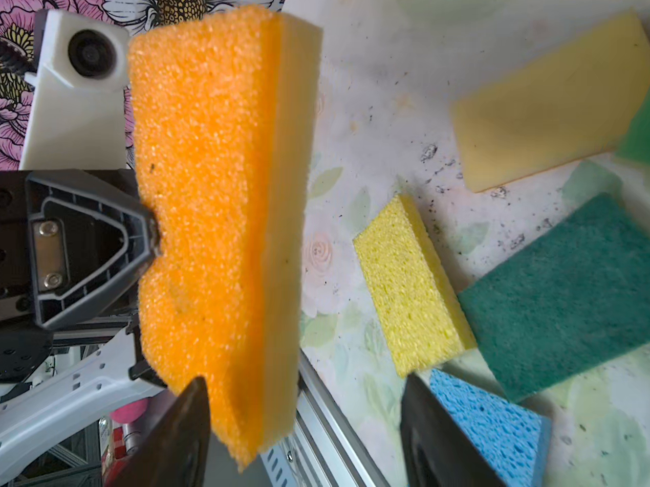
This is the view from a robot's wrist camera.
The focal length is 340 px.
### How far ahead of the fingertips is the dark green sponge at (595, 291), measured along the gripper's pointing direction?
Roughly 3.5 in.

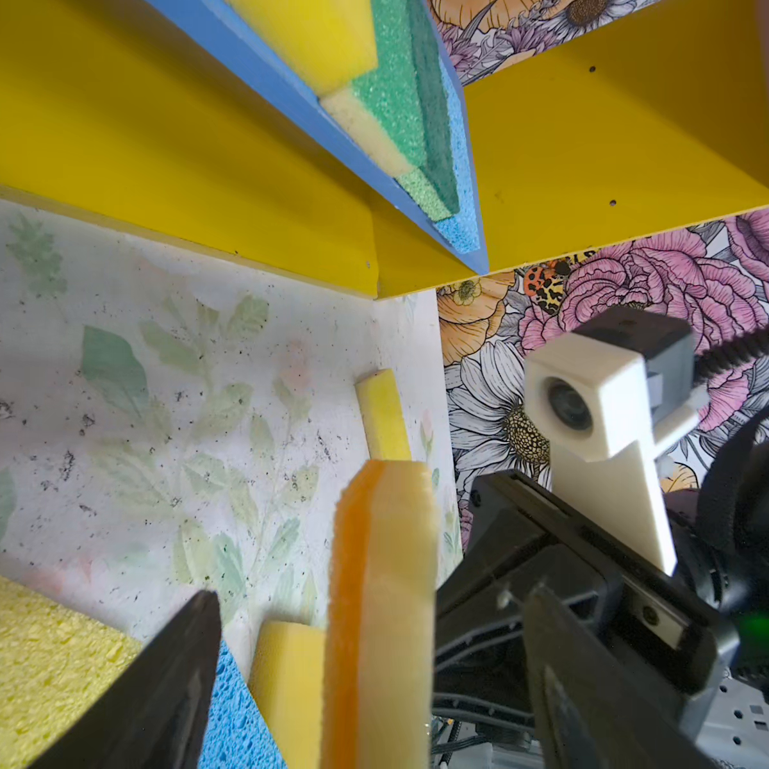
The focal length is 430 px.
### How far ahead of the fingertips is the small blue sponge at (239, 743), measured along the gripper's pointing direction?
Roughly 2.5 in.

